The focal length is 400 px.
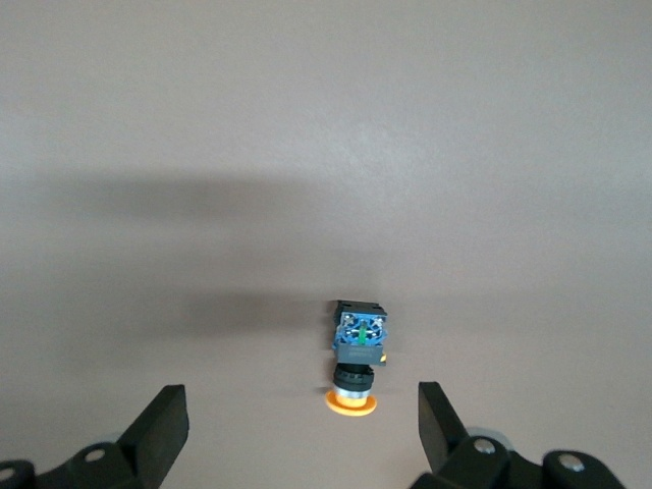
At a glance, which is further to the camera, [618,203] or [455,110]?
[618,203]

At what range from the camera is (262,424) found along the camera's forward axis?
307 millimetres

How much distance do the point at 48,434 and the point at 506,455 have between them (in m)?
0.33

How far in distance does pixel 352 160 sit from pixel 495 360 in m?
0.20

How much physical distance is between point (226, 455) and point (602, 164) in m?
0.36

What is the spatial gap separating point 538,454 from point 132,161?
39.8 centimetres

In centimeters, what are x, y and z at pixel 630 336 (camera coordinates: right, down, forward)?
(24.9, 7.5, 32.2)

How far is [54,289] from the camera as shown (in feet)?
0.90

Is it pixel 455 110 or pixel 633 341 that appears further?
pixel 633 341

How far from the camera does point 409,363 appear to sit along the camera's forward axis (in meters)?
0.31

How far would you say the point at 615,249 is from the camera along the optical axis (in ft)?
1.00

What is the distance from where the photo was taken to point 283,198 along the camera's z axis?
27.6cm

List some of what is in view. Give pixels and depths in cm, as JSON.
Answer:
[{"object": "button", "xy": [357, 358], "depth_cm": 27.2}]

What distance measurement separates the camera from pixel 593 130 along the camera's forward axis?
0.29m

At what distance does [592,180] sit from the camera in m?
0.29

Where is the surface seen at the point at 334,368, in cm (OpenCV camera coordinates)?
(0.5, 9.4, 30.4)

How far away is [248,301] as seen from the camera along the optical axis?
28.8 centimetres
